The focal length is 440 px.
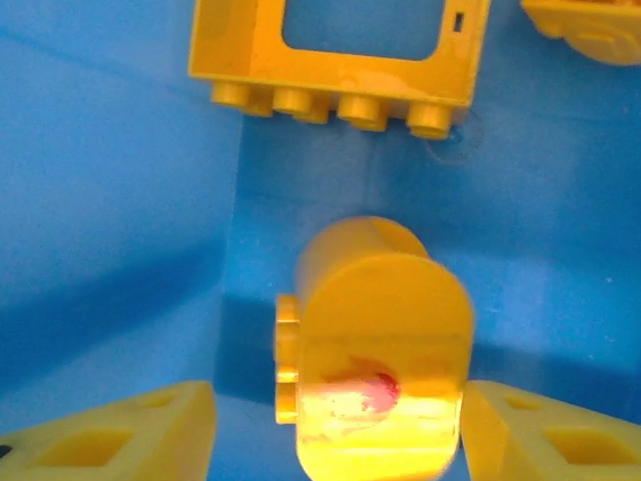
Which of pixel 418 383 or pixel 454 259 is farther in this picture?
pixel 454 259

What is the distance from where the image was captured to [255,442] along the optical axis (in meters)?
0.153

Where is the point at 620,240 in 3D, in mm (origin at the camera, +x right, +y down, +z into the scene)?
(82, 0, 117)

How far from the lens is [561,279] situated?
12.2 centimetres

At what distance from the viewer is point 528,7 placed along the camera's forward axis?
9.8 cm

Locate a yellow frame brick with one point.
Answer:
[348, 81]

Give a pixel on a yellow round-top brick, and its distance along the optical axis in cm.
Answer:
[376,340], 9.1 cm

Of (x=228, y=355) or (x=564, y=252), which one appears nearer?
(x=564, y=252)

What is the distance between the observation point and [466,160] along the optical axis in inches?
4.82

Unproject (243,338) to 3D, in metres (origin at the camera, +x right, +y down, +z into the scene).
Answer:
(-0.025, 0.032, 0.145)

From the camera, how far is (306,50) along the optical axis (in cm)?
12.4

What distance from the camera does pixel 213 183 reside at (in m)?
0.126

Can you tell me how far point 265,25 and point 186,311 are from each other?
3.28 inches

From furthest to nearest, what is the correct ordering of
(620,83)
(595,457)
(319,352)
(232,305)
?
(232,305) > (620,83) > (319,352) > (595,457)

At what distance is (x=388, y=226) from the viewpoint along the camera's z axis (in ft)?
0.403

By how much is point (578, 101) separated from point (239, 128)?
0.094 m

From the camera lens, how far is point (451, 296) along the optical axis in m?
0.089

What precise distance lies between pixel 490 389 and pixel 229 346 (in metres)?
0.089

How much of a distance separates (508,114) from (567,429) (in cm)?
8.2
